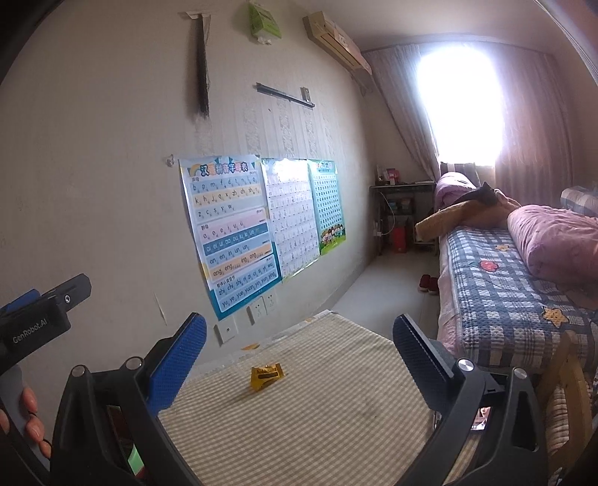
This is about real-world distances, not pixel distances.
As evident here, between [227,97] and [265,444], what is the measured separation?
1.092 m

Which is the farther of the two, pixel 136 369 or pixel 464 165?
pixel 464 165

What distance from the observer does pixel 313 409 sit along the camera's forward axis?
33.2 cm

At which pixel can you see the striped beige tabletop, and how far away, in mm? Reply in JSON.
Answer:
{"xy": [318, 411], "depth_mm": 325}

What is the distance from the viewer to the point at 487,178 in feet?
5.666

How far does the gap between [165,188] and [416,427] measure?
0.839m

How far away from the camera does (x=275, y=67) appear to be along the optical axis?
97.8 cm

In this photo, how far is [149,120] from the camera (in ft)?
1.696

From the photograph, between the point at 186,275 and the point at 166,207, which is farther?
the point at 186,275

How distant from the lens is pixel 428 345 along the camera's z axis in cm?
7.7

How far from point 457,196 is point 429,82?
1.429 m

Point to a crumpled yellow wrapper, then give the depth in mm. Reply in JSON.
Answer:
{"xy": [266, 376], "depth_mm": 395}

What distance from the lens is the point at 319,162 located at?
54.04 inches

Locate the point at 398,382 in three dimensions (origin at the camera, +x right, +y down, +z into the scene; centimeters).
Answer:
(18.5, 24.1, 34.9)

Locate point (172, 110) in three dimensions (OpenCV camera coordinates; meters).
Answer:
(-0.422, -0.473, 0.576)

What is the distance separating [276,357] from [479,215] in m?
1.369

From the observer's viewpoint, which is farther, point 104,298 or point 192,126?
point 192,126

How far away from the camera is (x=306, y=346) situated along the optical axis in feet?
1.683

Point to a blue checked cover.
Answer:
(497,292)

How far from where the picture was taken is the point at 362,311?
4.604ft
